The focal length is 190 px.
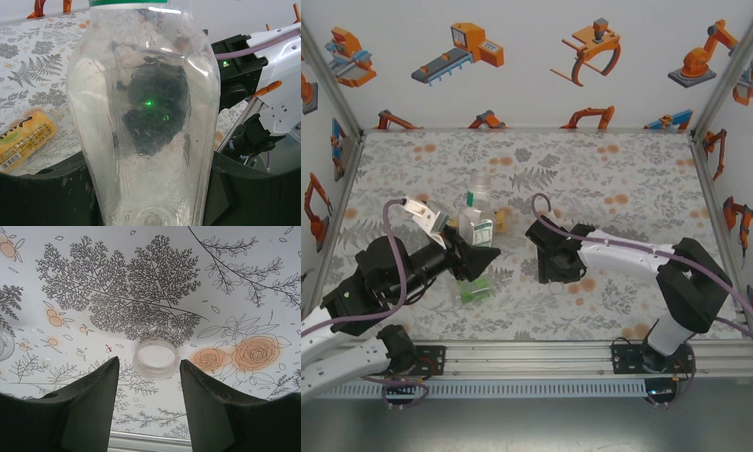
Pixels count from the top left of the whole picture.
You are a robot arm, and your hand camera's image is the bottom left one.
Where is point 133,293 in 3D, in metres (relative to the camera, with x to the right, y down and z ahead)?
(-0.014, -0.034, 0.142)

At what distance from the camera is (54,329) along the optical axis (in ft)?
0.545

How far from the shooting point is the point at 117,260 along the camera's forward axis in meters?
0.130

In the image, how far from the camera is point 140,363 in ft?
0.587

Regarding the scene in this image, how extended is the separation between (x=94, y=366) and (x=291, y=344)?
18.1 cm

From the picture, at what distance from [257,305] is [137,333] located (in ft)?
0.321

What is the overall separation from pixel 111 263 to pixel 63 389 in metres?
0.091

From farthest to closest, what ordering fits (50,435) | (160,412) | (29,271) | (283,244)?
1. (160,412)
2. (29,271)
3. (283,244)
4. (50,435)

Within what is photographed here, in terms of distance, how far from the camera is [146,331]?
160 mm

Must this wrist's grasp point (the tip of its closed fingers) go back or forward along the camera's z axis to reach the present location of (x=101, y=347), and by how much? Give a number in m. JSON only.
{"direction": "forward", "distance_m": 0.024}

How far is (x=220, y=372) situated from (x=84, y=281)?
0.477ft

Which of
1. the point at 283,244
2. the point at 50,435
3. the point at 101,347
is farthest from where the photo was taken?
the point at 101,347

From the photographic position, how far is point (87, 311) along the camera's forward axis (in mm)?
154

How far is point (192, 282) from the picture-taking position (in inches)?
5.29

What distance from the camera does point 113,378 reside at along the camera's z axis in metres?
0.125

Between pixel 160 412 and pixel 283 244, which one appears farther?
pixel 160 412

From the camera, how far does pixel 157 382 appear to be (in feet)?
0.633

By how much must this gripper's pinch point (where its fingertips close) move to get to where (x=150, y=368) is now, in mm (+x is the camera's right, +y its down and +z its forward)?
(0, 10, 33)

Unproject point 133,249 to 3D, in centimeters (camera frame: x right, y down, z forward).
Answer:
(-1.2, -6.0, 12.5)

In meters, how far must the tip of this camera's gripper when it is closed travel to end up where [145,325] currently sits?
0.031

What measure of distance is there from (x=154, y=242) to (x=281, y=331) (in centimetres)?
12.2

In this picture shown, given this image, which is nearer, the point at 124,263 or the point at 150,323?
the point at 124,263

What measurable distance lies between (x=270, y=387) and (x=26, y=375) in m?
0.258

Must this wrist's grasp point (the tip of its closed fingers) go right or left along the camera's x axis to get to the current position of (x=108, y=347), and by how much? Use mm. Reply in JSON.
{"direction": "left", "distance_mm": 38}

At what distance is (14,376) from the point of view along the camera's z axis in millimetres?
204

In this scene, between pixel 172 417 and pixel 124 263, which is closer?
pixel 124 263

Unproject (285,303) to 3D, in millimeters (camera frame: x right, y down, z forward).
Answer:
(101, -26, 138)
